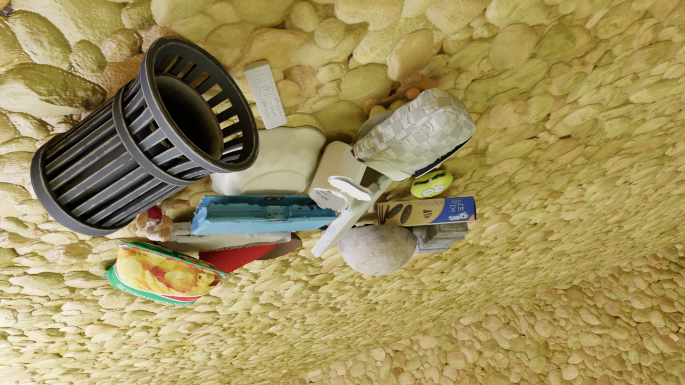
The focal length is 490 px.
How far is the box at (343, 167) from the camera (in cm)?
78.4
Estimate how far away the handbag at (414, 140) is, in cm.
75.2
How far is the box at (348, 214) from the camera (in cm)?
95.1
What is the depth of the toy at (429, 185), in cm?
104.5
